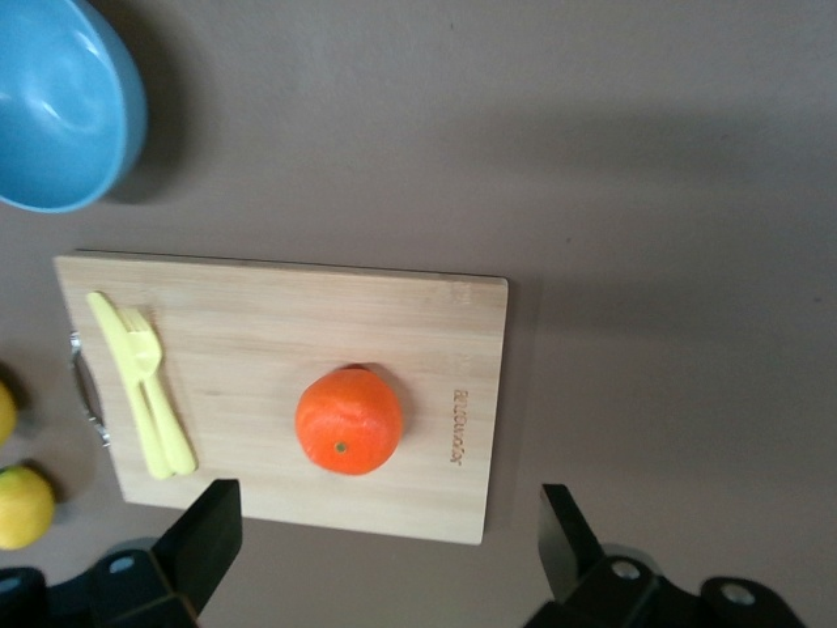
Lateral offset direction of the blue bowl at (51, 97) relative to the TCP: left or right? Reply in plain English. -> In this image, the blue bowl at (51, 97) sits on the gripper's left.
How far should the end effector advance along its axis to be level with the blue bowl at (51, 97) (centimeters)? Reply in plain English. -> Looking down the gripper's axis, the fingertips are behind the blue bowl at (51, 97) by 17.3 cm.
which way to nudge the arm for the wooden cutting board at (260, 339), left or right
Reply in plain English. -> Relative to the end effector, the wooden cutting board at (260, 339) falls on the left.
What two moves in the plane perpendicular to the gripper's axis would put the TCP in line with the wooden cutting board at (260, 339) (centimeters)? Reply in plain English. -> In gripper coordinates, pointing the fingers straight at the wooden cutting board at (260, 339) calls for a shift of 11.0 cm left and 2.9 cm up.
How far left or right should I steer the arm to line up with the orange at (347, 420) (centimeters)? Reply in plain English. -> Compared with the fingertips, the orange at (347, 420) sits off to the side by 3.9 cm left.
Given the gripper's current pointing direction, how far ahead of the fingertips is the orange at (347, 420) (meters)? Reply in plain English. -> The approach depth from the fingertips to the orange at (347, 420) is about 0.166 m.
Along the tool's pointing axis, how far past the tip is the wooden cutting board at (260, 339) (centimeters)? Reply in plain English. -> Along the gripper's pointing direction, the wooden cutting board at (260, 339) lies ahead of the fingertips by 21.6 cm.
